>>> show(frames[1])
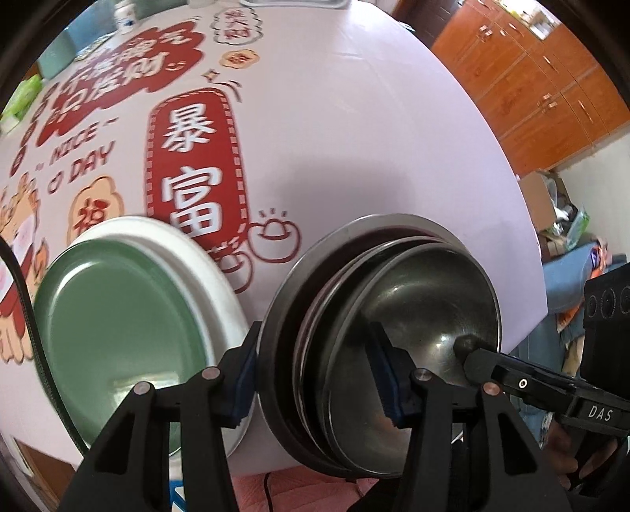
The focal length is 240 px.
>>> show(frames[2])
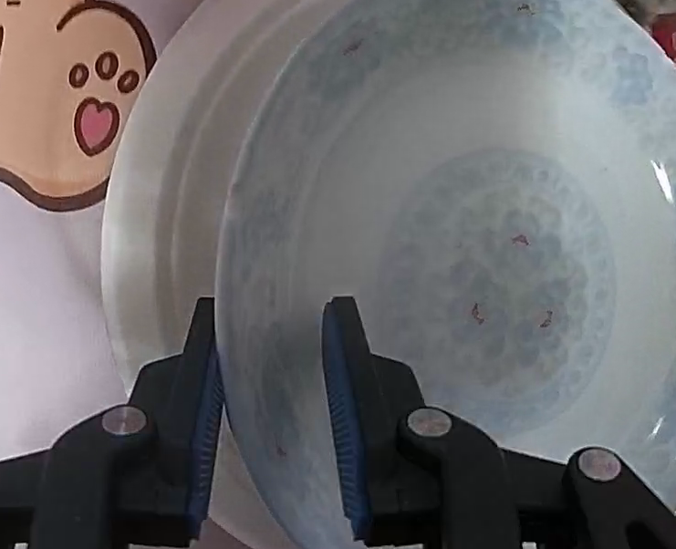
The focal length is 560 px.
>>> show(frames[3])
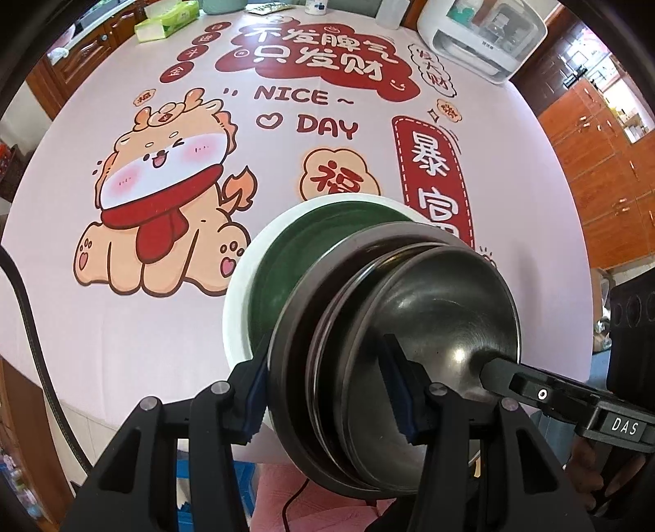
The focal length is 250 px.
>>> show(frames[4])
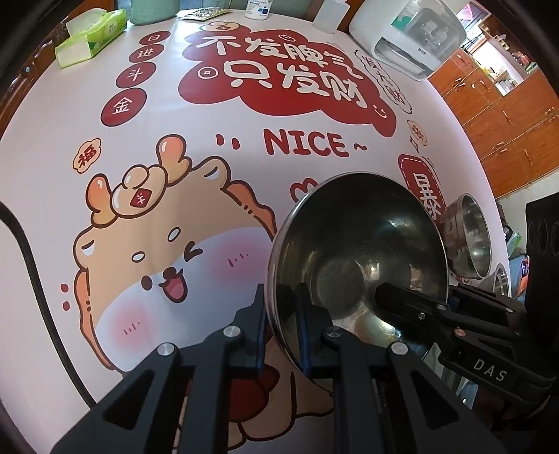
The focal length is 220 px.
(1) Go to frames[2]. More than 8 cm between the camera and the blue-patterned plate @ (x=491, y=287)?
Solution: yep
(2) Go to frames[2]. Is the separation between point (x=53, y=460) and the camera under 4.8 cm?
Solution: nope
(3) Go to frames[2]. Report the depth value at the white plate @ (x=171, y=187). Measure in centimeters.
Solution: Roughly 14.0 cm.
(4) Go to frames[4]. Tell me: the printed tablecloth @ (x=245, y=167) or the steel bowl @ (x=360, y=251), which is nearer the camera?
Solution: It's the steel bowl.
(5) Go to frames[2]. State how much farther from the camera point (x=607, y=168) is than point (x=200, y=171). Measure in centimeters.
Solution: Point (x=607, y=168) is farther by 2.6 cm.
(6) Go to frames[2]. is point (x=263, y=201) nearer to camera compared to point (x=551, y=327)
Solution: yep
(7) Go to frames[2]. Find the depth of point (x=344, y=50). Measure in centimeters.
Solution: About 12.8 cm.
